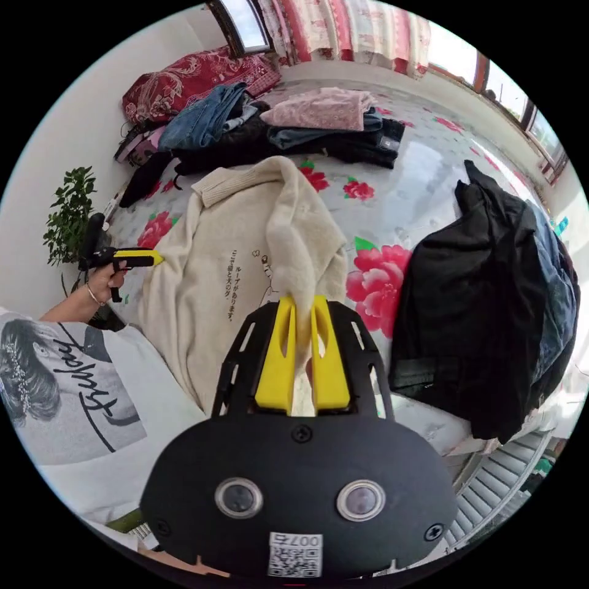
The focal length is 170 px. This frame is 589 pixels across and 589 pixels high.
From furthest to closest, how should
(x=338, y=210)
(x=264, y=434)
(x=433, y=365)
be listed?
1. (x=338, y=210)
2. (x=433, y=365)
3. (x=264, y=434)

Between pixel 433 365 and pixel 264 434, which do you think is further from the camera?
pixel 433 365

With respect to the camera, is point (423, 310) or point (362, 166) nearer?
point (423, 310)

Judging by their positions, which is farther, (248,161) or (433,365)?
(248,161)

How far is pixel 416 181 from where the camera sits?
1.166ft

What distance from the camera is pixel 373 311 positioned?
313 mm

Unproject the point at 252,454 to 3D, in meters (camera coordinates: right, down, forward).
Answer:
(-0.013, 0.046, 0.039)

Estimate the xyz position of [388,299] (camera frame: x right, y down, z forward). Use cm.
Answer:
(17.9, -0.7, 31.2)

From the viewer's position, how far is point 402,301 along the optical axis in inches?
11.73

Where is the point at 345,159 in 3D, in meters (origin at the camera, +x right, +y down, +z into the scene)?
(0.143, -0.420, 0.393)

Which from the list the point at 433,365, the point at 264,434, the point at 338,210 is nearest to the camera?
the point at 264,434

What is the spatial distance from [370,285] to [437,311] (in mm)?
148

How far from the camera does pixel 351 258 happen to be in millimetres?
334

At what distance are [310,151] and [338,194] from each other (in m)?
0.207

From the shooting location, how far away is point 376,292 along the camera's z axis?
1.044 ft

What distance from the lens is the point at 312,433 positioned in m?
0.045

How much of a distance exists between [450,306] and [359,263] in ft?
0.709

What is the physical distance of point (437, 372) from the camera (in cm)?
25.2

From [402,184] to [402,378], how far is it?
48.4 centimetres

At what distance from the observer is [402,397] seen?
0.267 meters

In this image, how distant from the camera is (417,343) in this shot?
0.880ft

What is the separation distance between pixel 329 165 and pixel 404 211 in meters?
0.251

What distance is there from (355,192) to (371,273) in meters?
0.223
